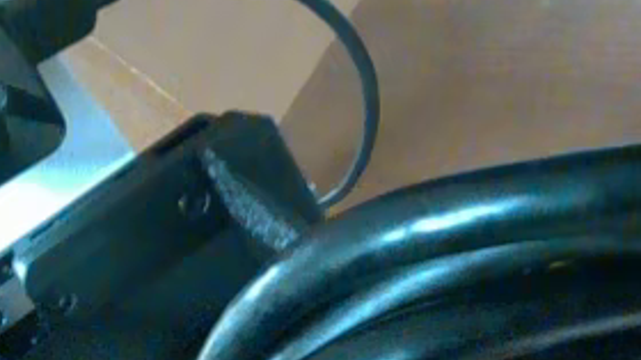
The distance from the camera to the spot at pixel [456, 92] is 0.778 m.
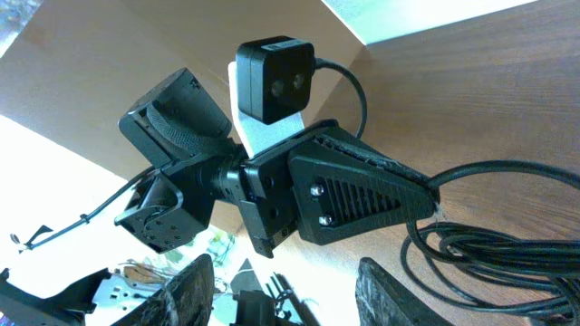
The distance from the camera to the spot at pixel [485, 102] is 0.516 m.
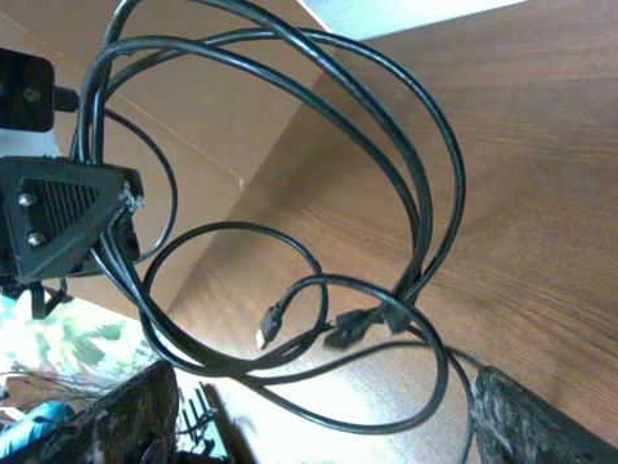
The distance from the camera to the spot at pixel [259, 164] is 1.009 m.
